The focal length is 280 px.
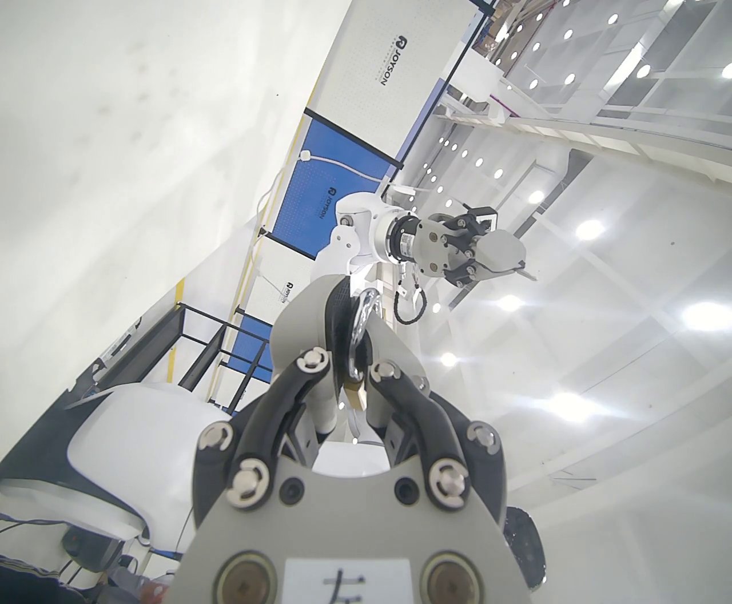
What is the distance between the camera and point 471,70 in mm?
5362

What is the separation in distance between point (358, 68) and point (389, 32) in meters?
0.378

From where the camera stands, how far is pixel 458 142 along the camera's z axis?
267.07 inches

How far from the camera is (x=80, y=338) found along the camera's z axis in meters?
0.236

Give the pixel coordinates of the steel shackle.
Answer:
(367,309)

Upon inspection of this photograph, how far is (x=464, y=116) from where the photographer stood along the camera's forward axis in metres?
6.385

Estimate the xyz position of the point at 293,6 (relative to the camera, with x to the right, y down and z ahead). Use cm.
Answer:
(-6.8, -31.9, 27.2)

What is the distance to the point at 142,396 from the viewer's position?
0.471 metres

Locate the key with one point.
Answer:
(525, 273)

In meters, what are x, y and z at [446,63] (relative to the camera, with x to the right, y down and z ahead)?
(0.812, -2.134, 2.325)

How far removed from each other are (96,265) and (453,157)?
26.505ft

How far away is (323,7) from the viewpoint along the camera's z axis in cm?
34.3

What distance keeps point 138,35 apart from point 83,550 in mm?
3301

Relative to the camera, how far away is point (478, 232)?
286 millimetres

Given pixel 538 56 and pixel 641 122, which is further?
pixel 538 56

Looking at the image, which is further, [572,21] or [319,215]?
[572,21]

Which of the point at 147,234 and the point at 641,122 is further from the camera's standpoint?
the point at 641,122

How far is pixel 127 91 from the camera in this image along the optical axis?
0.150 m

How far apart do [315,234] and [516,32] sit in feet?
21.239
